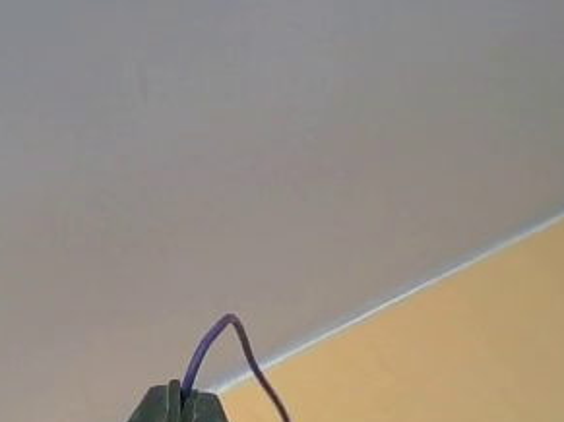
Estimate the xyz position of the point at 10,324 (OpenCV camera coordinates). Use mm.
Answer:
(-217, 89, 583)

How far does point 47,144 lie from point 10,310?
14.3 centimetres

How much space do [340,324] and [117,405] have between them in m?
0.239

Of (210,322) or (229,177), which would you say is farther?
(210,322)

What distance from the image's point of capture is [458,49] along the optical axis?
26.48 inches

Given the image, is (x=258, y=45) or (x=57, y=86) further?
(x=258, y=45)

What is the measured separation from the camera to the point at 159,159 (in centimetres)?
57.9

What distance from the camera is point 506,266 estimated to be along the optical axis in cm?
80.7

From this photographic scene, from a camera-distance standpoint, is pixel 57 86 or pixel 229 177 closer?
pixel 57 86

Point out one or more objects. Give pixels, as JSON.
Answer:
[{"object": "purple strand", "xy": [250, 361]}]

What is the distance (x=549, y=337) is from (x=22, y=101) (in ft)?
1.677

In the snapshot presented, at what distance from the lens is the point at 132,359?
0.665 meters

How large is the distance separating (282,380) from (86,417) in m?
0.190

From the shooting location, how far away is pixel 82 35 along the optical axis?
19.84 inches

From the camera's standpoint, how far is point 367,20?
61.2cm

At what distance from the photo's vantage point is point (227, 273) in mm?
671

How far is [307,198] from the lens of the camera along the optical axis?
67.2cm

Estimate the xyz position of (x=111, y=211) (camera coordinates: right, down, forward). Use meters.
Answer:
(-0.132, 0.001, 0.580)
